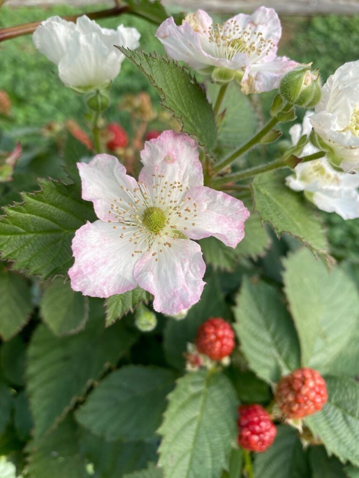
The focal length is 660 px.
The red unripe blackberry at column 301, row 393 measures 0.018 meters across.
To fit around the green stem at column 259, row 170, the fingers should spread 0.002 meters.
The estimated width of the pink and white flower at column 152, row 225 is 0.045 meters.
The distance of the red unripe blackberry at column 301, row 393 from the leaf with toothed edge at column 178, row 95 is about 0.110 meters.
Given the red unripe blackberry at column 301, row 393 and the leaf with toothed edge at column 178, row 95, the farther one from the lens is the red unripe blackberry.
